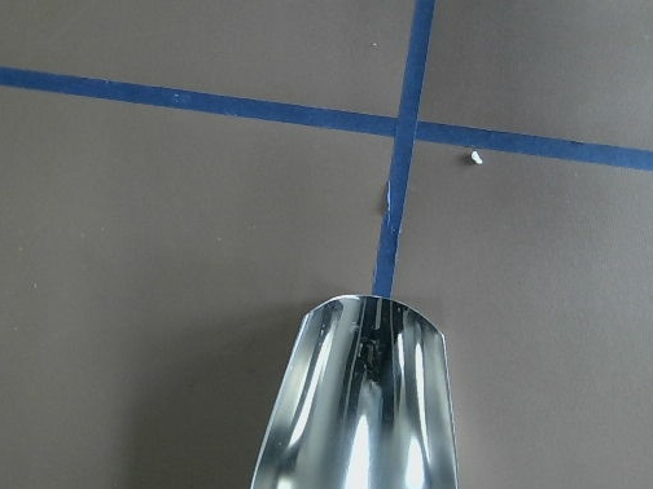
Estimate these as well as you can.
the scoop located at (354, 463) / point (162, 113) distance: 208 millimeters
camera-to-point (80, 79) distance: 327 millimeters
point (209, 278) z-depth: 321 millimeters
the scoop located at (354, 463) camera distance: 291 millimeters
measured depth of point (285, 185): 321 millimeters
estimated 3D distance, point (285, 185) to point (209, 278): 65 millimeters
